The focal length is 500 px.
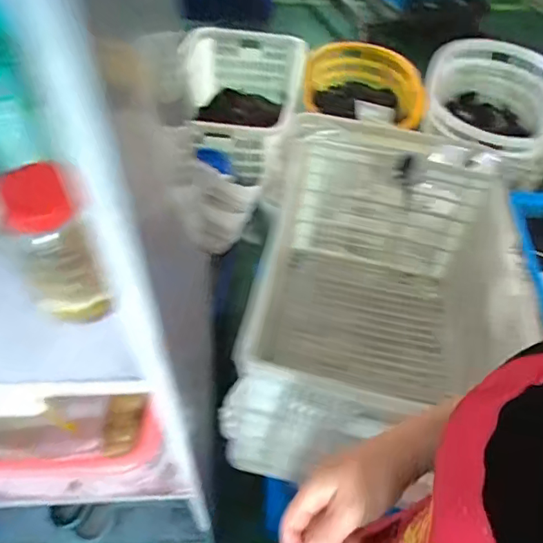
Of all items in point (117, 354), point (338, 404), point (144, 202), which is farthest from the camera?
point (144, 202)

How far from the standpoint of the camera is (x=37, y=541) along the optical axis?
105.8cm

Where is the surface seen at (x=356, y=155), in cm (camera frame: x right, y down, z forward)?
(17.1, -23.5, 100.2)

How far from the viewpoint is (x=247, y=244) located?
1.653 metres

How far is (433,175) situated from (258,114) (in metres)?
1.189

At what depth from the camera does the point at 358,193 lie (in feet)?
3.527

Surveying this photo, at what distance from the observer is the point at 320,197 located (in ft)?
3.562

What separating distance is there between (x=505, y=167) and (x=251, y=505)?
46.43 inches

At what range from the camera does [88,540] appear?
3.495 feet

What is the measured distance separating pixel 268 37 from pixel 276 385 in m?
1.492

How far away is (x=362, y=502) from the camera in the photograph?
1.223ft

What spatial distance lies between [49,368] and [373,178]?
0.760m

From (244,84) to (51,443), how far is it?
1.585m

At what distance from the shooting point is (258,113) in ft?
6.685

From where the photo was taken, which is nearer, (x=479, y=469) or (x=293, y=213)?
(x=479, y=469)

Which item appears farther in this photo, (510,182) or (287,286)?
(510,182)

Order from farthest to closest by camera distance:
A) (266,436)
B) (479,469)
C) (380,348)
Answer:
1. (380,348)
2. (266,436)
3. (479,469)

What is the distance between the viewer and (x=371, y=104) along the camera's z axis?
6.141 feet

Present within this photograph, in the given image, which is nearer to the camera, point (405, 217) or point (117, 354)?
point (117, 354)

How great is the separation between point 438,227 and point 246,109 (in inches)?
48.19

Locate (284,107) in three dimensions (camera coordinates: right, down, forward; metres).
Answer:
(0.051, -0.672, 2.033)

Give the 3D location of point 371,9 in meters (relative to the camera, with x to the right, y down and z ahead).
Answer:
(0.473, -1.244, 2.357)

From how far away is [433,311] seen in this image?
1098 millimetres
